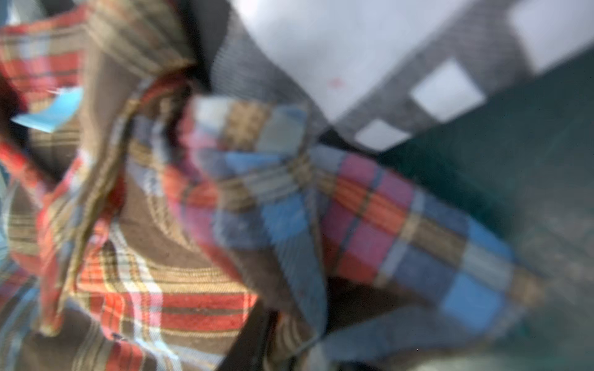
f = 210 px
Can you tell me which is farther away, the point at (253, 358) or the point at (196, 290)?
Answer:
the point at (196, 290)
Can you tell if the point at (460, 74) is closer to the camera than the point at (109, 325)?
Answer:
yes
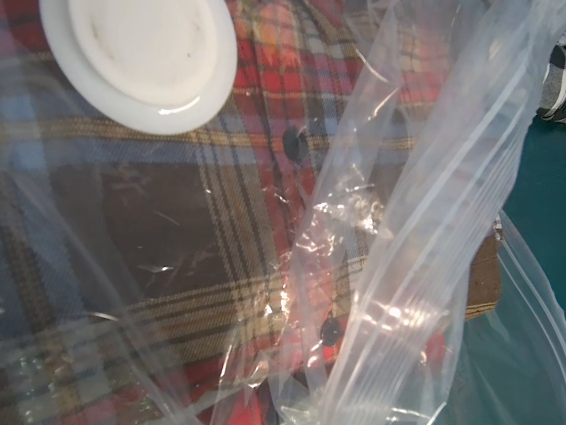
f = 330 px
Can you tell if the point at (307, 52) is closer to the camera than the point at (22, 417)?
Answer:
no
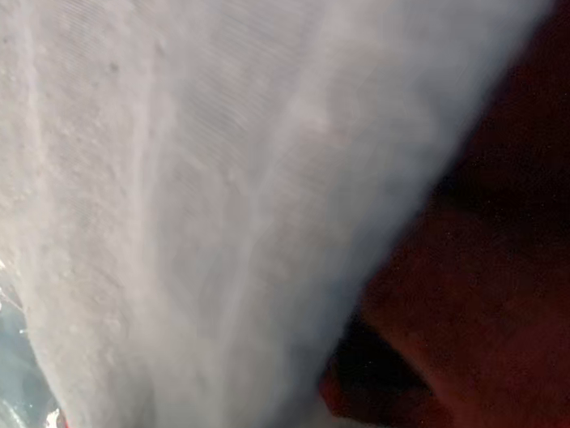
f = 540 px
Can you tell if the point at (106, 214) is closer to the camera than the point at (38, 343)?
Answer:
yes
